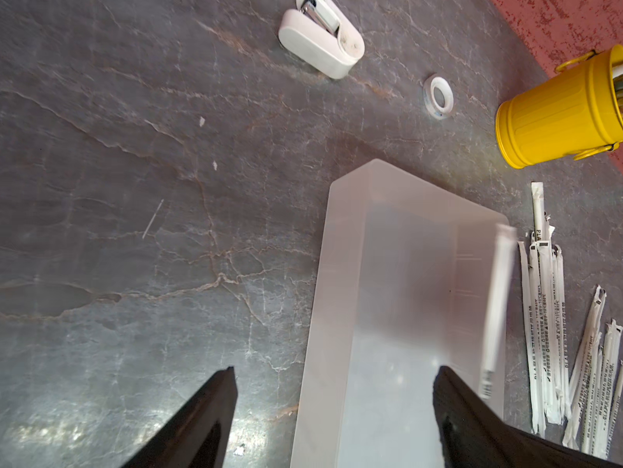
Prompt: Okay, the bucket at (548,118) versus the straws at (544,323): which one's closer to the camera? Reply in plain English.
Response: Between the bucket at (548,118) and the straws at (544,323), the one that comes first in depth is the bucket.

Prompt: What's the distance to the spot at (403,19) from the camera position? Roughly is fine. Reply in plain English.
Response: The camera is separated from the spot at (403,19) by 28 cm.

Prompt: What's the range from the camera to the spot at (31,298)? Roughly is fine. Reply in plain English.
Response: The distance between the lens and the spot at (31,298) is 15 cm.

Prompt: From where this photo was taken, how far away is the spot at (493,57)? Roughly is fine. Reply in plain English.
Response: The depth at the spot at (493,57) is 35 cm.

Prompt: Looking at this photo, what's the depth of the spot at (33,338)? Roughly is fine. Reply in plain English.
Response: Measured from the camera, the spot at (33,338) is 15 cm away.

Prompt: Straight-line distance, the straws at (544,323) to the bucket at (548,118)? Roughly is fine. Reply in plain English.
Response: Measured in 3D, the distance from the straws at (544,323) to the bucket at (548,118) is 27 cm.

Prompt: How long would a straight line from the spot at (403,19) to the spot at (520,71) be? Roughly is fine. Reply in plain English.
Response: The spot at (403,19) and the spot at (520,71) are 25 cm apart.

